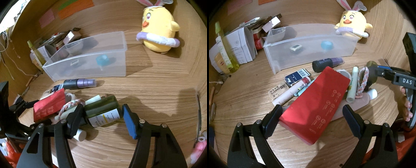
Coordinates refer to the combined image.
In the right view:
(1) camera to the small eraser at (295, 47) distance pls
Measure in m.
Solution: That's 0.149 metres.
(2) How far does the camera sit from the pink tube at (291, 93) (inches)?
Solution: The pink tube at (291, 93) sits about 5.3 inches away.
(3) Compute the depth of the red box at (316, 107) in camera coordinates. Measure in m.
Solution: Close to 0.103 metres.
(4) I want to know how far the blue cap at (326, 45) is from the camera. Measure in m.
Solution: Close to 0.174 metres.
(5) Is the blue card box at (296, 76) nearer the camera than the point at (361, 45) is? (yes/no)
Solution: Yes
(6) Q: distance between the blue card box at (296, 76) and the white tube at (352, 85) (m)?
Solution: Looks like 0.113 metres.
